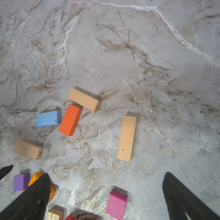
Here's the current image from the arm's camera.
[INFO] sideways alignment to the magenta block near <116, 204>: 2cm to the right.
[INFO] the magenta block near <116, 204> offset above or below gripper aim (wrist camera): 14cm down.
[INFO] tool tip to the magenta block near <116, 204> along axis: 6cm.
